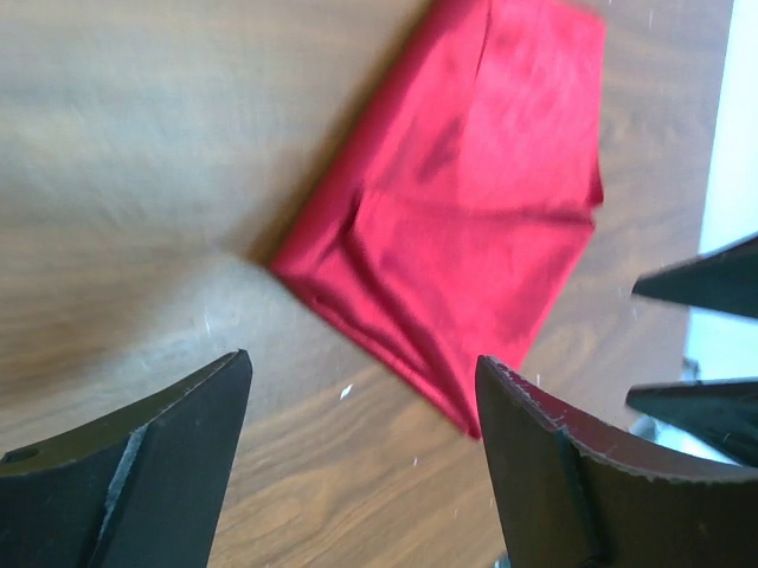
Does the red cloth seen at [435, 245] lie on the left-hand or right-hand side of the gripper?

right

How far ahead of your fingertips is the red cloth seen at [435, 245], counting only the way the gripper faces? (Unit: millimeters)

approx. 126 millimeters

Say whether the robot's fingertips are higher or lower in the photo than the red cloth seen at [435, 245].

lower

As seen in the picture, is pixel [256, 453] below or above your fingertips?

below

